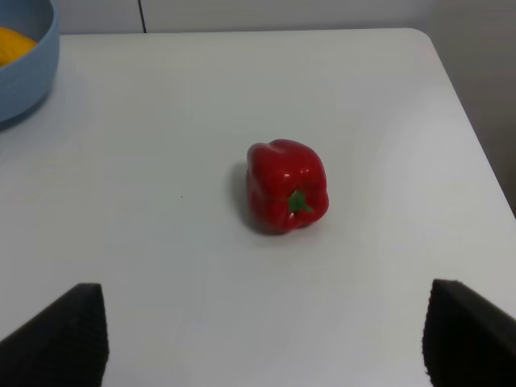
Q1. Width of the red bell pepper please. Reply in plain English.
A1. Maybe 74mm.

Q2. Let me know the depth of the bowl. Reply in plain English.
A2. 492mm from the camera.

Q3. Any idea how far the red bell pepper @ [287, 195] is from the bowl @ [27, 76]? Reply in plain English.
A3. It's about 288mm.

